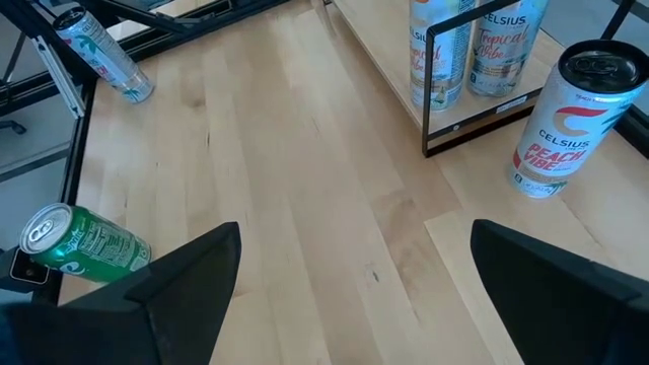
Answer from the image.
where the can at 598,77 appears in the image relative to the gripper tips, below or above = above
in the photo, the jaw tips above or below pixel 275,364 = above
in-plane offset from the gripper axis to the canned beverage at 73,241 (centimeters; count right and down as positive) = -26, 11
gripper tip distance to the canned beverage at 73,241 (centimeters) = 34
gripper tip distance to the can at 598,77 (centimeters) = 24
